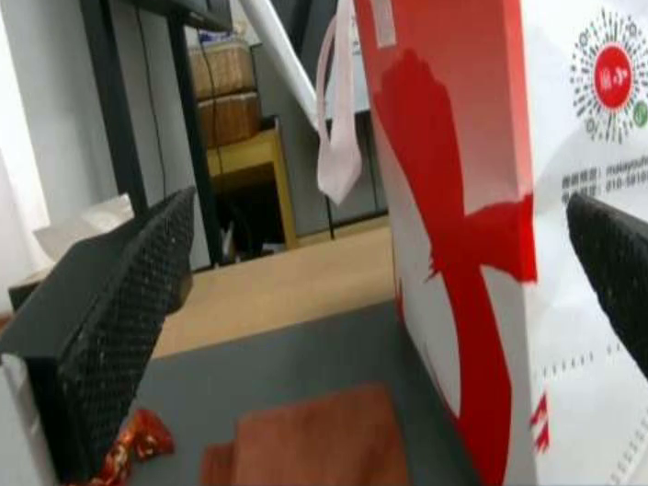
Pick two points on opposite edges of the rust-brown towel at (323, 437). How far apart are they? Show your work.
Real span ≈ 12.7 cm
Opposite edges: (235, 439), (401, 436)
Span in the image = √((401 - 235)² + (439 - 436)²) = 166 px
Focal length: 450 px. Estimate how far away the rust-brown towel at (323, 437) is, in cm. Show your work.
Distance from the camera = focal length × real span / span in the image = 450 × 12.7 / 166 = 34.4 cm
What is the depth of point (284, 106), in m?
2.615
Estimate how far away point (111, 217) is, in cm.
67.1
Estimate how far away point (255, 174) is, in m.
2.375
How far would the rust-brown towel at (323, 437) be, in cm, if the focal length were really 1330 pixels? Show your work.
Distance from the camera = focal length × real span / span in the image = 1330 × 12.7 / 166 = 101.8 cm
